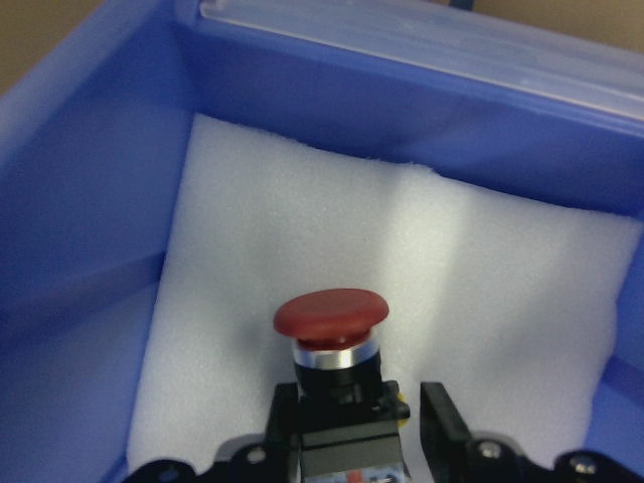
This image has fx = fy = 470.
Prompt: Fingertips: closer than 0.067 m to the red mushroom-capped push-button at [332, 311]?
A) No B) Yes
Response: B

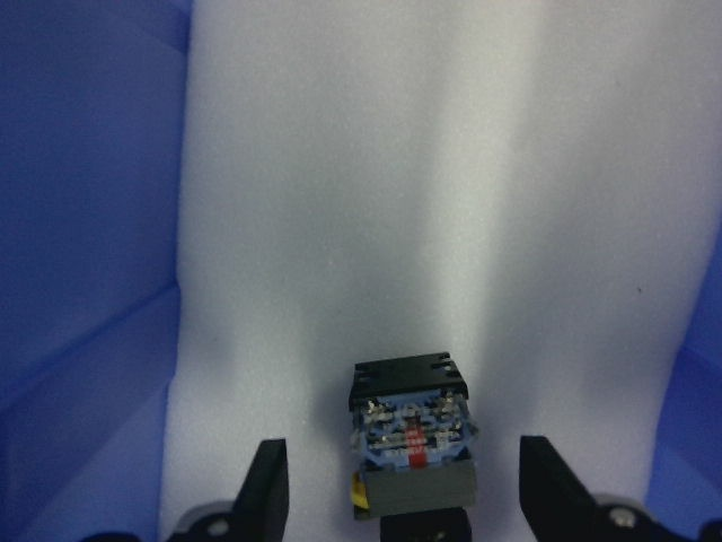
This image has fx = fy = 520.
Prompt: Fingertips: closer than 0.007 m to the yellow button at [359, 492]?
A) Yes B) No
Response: B

